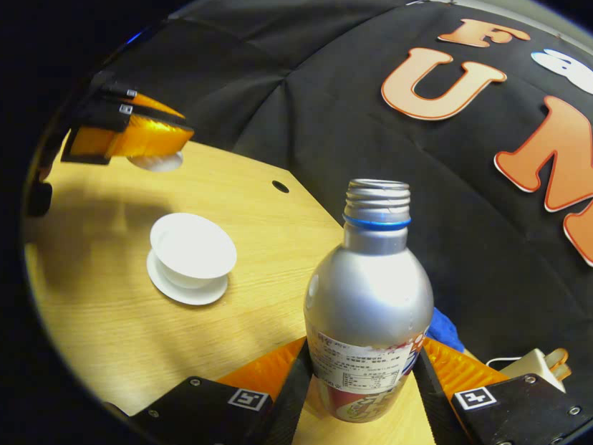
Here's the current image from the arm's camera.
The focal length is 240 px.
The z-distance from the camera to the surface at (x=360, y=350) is 7 cm.
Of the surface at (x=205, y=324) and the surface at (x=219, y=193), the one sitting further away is the surface at (x=219, y=193).
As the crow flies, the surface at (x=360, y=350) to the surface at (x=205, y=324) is 18 cm.
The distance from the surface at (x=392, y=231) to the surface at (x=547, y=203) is 42 cm.
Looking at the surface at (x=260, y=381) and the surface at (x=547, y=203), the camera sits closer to the surface at (x=260, y=381).
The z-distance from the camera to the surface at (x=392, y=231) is 8 cm.
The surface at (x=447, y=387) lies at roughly 5 cm from the camera.
